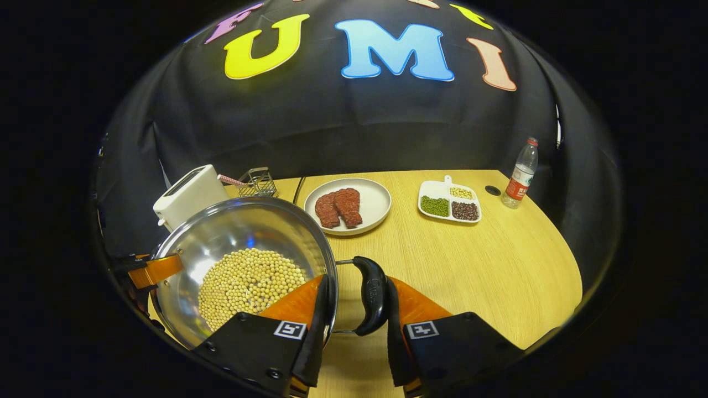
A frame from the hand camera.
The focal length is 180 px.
proximity winner the point at x=291, y=188 vs the point at x=435, y=198	the point at x=435, y=198
proximity winner the point at x=422, y=216 vs the point at x=333, y=129	the point at x=422, y=216
proximity winner the point at x=435, y=208 vs the point at x=305, y=127	the point at x=435, y=208
depth to the point at x=367, y=193	46.1cm
the point at x=367, y=193 / the point at x=305, y=127 distance	30.6cm
